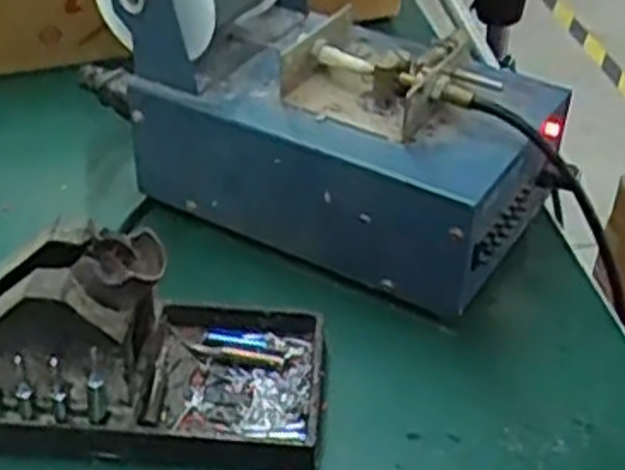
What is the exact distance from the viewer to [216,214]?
504mm

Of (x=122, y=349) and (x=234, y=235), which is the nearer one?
(x=122, y=349)

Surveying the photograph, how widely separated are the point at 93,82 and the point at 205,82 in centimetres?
8.1

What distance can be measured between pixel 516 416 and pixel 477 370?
0.030 metres

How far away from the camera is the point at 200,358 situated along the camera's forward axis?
42.4 centimetres

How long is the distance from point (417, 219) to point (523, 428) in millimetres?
98

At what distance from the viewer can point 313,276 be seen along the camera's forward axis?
483 mm

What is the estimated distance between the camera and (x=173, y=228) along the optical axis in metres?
0.521

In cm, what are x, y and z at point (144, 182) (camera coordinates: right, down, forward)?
(-8.8, -2.8, 52.2)

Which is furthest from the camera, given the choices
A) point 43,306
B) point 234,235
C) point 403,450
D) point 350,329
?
point 234,235

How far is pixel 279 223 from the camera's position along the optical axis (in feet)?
1.582

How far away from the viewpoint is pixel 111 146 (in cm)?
55.7

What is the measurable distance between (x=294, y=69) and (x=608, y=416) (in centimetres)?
21.3

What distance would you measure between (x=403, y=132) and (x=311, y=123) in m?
0.044

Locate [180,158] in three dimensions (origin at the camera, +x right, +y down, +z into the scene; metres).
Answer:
(-0.066, -0.038, 0.500)

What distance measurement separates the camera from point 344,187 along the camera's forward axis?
44.7cm

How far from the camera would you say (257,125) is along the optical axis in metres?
0.464

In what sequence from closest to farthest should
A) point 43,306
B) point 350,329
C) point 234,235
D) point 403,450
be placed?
point 43,306 < point 403,450 < point 350,329 < point 234,235

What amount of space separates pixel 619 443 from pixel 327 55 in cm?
22.6

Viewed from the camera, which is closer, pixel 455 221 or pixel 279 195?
pixel 455 221

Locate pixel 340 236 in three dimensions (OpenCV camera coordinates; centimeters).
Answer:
(1.3, 0.1, 46.4)

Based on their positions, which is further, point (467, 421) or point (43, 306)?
point (467, 421)

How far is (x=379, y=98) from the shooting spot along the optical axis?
0.478 m
